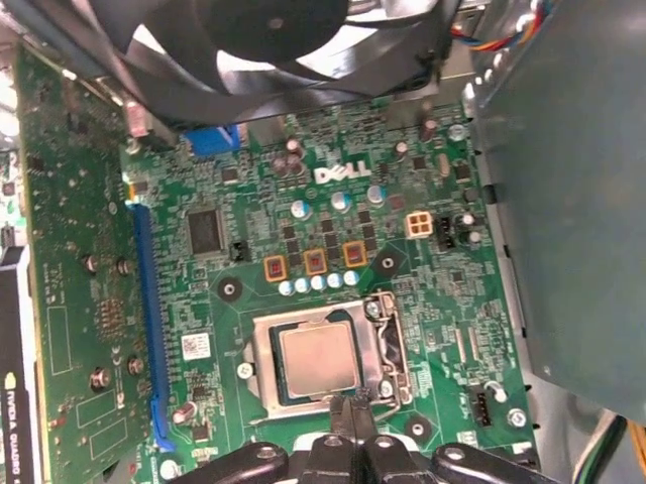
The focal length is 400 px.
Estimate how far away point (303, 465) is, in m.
0.11
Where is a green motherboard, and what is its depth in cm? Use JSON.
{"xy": [326, 261], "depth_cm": 18.6}
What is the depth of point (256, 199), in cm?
19.2
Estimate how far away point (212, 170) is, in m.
0.20
